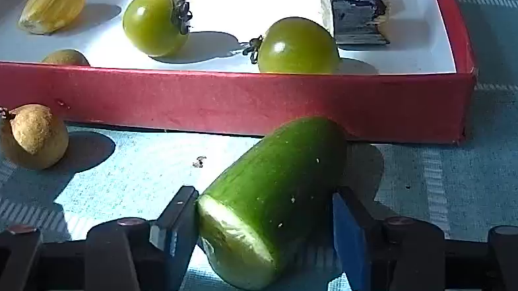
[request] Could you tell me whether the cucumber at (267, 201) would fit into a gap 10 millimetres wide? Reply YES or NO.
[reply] NO.
